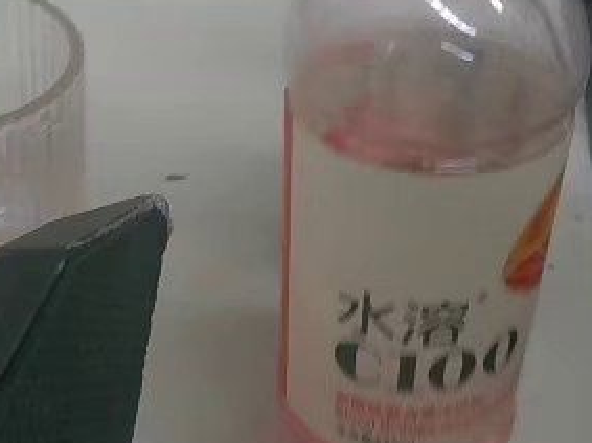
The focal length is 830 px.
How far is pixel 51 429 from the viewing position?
71 mm

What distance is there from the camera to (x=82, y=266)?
78 millimetres

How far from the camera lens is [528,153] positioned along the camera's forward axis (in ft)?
0.527

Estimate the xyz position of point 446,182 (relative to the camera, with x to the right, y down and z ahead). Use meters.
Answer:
(0.029, -0.008, 0.160)

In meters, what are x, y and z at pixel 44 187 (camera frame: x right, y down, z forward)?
(-0.059, -0.009, 0.202)

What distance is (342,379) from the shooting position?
195 millimetres

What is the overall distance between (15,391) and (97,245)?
1.9 cm

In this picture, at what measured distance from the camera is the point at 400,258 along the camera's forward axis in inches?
6.71

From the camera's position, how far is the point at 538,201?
0.170 metres

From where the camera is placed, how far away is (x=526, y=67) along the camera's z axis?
6.03 inches

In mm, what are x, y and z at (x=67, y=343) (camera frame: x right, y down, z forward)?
(-19, 10, 74)

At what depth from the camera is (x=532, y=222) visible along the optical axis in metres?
0.172

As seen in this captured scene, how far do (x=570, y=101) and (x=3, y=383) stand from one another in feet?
0.425

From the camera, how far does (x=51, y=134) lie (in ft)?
0.634
